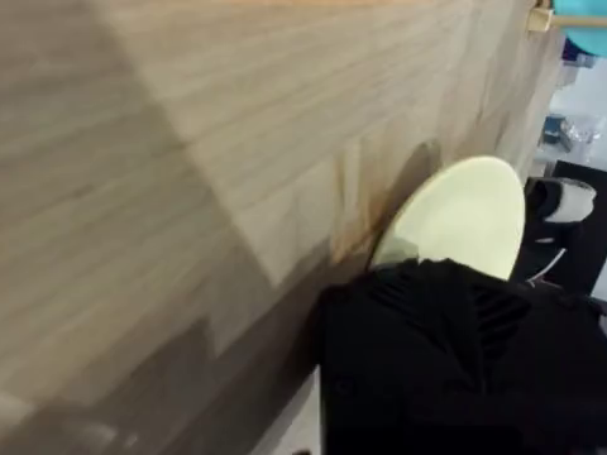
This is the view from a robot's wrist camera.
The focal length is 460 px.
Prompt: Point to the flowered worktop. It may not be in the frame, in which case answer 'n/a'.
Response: n/a

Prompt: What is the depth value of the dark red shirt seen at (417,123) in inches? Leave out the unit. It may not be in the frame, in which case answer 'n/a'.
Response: n/a

